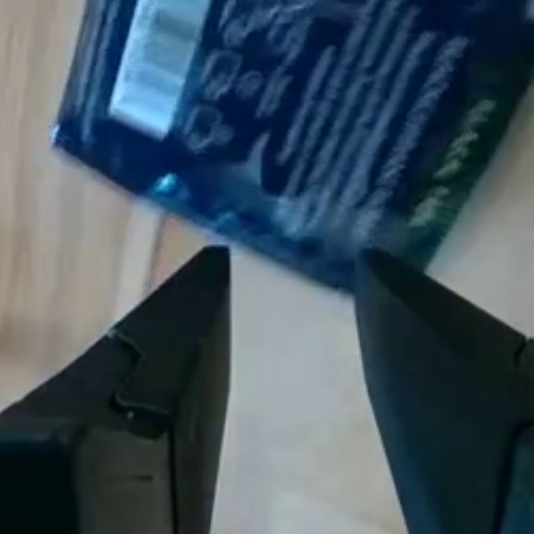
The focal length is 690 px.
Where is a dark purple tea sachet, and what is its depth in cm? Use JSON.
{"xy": [313, 43], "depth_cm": 12.1}
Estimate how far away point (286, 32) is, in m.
0.122
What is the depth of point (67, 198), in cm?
15.3
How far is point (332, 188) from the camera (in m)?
0.131
